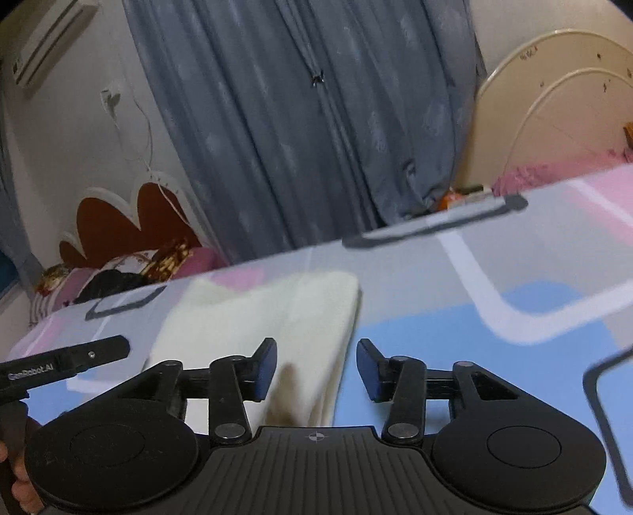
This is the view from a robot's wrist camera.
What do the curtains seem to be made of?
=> The curtains seem to be made of fabric.
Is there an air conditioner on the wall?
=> Yes, there is.
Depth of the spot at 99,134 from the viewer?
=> Approx. 116.2 centimeters
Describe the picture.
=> A black two-fingered gripper is in front of a folded pale cloth on a pastel-patterned bed, with curtains and headboards behind.
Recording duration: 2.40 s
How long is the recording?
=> 2.40 s
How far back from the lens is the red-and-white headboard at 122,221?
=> Approx. 138.4 centimeters
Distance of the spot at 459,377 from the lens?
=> Approx. 7.8 centimeters
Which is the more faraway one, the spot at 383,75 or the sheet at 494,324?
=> The spot at 383,75
